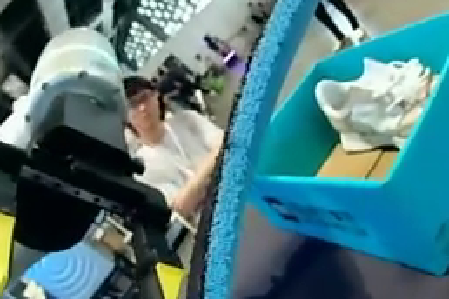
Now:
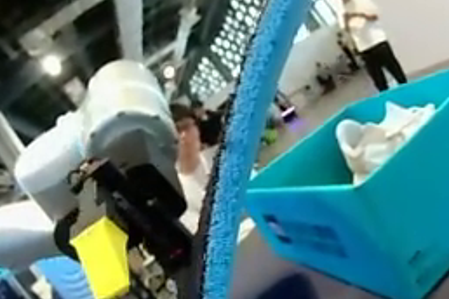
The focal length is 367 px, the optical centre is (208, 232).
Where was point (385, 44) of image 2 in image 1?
out of view
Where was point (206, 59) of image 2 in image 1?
[136, 23]
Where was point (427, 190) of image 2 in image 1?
[442, 165]
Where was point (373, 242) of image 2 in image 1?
[400, 226]
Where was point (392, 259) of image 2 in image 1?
[420, 239]
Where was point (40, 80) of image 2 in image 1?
out of view
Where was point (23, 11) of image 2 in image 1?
out of view
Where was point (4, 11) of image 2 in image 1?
out of view
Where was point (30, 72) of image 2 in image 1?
out of view
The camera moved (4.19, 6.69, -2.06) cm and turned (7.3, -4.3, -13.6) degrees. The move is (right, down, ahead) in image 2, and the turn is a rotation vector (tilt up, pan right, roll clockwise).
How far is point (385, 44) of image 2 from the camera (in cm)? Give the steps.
Same point in image 1: out of view, so can't triangulate
Depth by eye: about 313.1 cm
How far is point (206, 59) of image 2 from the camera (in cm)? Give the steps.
Same point in image 1: (136, 23)
Lens distortion: too large to triangulate
Depth by eye: about 725.2 cm
